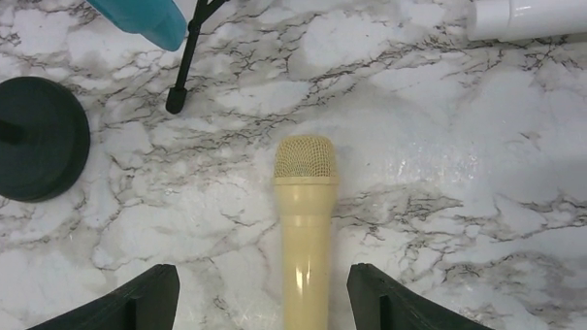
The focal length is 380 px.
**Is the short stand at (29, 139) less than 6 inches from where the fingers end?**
Nope.

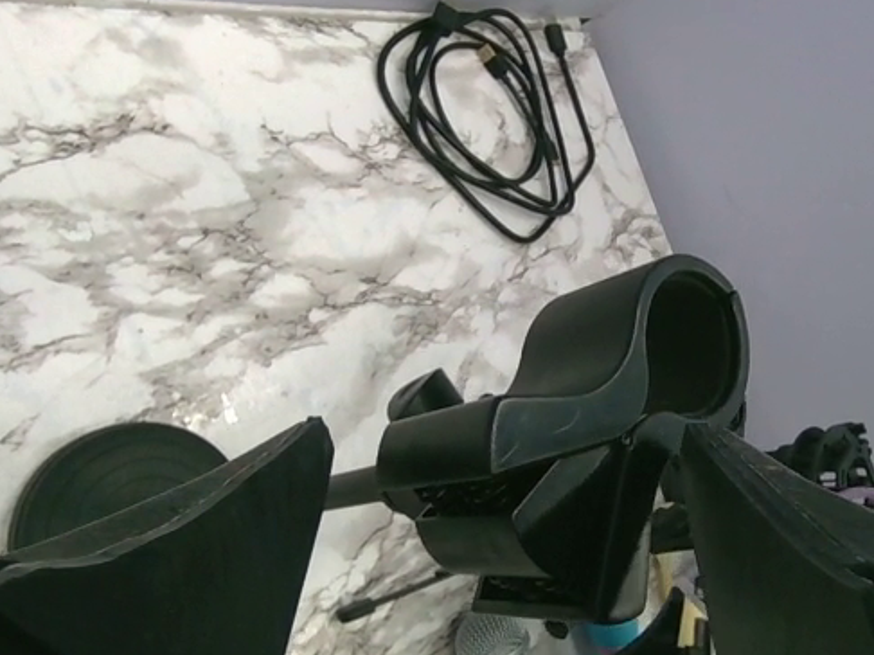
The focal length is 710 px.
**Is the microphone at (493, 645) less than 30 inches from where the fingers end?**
Yep.

